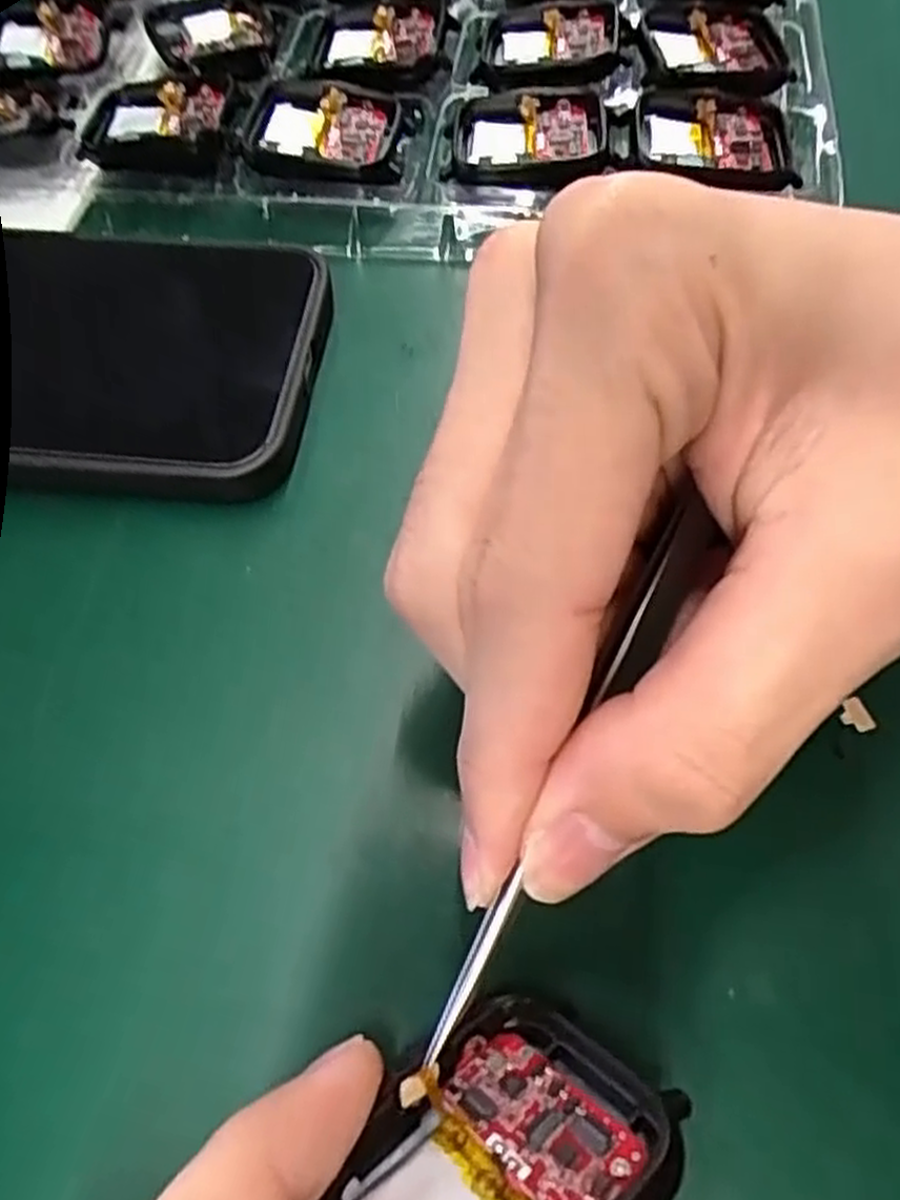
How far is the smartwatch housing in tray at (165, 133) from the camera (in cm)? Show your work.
Edges: (84, 125), (226, 136)
Real size: about 4.3 cm
Size in the image = sqrt((226 - 84)^2 + (136 - 125)^2) = 142 px
Focal length: about 820 px
Depth = focal length * real size / size in the image = 820 * 4.3 / 142 = 24.8 cm
